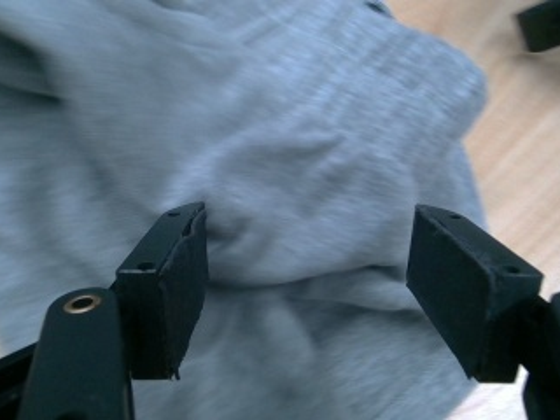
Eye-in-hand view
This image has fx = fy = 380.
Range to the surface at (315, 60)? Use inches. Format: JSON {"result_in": 7.7}
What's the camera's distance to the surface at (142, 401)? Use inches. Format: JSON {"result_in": 4.7}
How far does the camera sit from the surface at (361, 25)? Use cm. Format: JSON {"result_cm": 20.6}
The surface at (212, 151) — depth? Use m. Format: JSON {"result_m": 0.163}
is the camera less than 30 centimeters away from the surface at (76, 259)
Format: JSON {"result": true}
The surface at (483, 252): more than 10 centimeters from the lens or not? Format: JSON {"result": false}
